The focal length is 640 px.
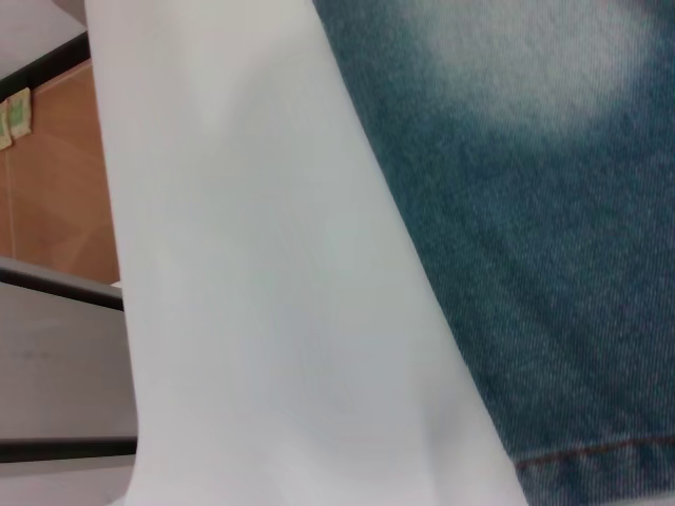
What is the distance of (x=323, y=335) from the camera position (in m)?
0.244

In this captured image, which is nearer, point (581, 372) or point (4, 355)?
point (581, 372)

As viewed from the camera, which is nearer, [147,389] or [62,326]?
[147,389]

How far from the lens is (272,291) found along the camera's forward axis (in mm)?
256

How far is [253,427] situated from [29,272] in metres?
0.407

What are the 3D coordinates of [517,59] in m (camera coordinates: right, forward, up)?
(0.065, 0.242, 0.074)

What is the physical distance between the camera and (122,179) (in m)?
0.299

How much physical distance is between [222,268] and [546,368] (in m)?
0.134

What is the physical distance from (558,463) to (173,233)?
17.9cm

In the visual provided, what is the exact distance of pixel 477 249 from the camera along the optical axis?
23.0cm

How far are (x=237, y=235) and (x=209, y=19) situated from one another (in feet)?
0.358

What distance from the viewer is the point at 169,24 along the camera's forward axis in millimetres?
310

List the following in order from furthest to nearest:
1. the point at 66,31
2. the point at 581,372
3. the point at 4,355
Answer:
the point at 66,31 → the point at 4,355 → the point at 581,372

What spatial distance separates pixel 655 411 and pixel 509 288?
5.8cm

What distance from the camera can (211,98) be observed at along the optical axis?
29.0cm

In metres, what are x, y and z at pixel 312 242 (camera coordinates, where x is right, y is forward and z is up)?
(-0.013, 0.255, 0.005)

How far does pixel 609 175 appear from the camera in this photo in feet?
0.727

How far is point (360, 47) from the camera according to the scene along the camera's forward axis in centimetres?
26.8

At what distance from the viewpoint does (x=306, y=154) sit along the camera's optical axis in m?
0.265

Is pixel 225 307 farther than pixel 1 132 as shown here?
No

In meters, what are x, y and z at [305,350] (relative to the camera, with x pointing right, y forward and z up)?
(-0.015, 0.245, -0.037)

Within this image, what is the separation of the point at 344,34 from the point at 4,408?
39.4 cm

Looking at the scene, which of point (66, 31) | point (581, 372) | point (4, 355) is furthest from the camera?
point (66, 31)
